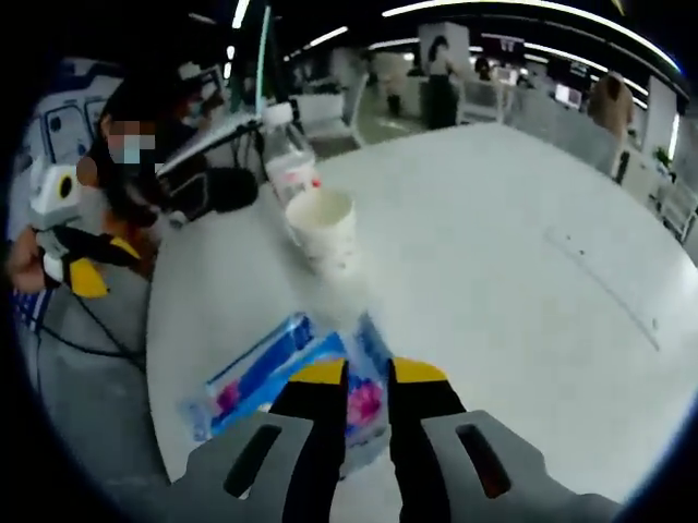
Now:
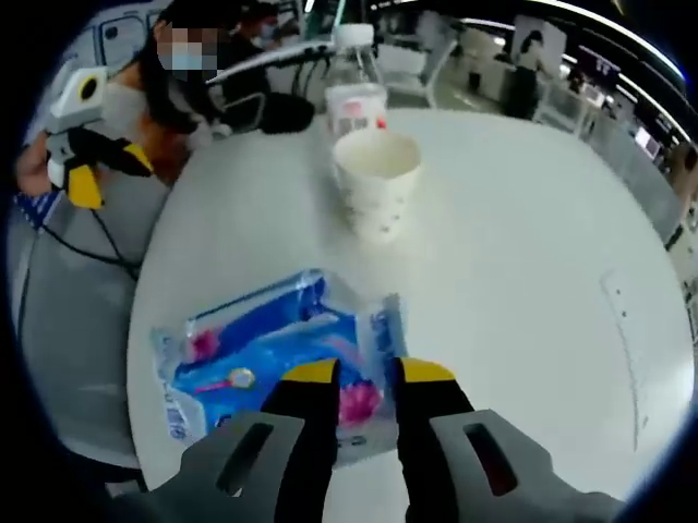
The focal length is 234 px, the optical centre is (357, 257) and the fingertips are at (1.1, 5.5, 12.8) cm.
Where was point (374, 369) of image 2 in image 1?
[369, 373]
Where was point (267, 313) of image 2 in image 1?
[271, 355]
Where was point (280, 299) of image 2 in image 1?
[278, 342]
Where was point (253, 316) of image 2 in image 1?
[261, 362]
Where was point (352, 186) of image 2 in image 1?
[307, 240]
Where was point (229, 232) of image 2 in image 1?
[217, 305]
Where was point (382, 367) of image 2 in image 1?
[375, 371]
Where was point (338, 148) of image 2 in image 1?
[288, 213]
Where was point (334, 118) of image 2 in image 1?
[278, 187]
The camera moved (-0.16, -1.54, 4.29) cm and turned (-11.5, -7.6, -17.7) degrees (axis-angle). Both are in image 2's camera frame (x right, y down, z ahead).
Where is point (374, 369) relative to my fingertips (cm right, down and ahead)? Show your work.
Same point in image 1: (369, 373)
Lens distortion: small
Corrected for the turn = (369, 373) rotated by (11.5, 7.6, 17.7) degrees = (371, 323)
Disparity in y = 323 - 369 = -46 px
Pixels from centre = 323 - 257 = 66 px
Depth = (focal length × move down - pixels from centre × move ahead) / disparity = (234 × (-1.54) - 66 × 4.29) / (-46) = (-360.36 - 283.14) / (-46) = -643.5 / (-46) = 14.0 cm
Right of the camera ≈ 1.1 cm
Down from the camera ≈ 7.3 cm
Offset = (right, down, depth) - fingertips = (1.1, 7.3, 14.0) - (1.1, 5.5, 12.8) = (0.0, 1.8, 1.2) cm
If I closed now, would that point be between the fingertips? no
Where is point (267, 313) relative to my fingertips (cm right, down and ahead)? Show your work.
Same point in image 1: (271, 355)
Lens distortion: too large to triangulate
Depth by eye ≈ 14.5 cm
Right of the camera ≈ -6.0 cm
Down from the camera ≈ 3.8 cm
Offset = (right, down, depth) - fingertips = (-6.0, 3.8, 14.5) - (1.1, 5.5, 12.8) = (-7.1, -1.7, 1.7) cm
If I closed now, would that point be between the fingertips? no
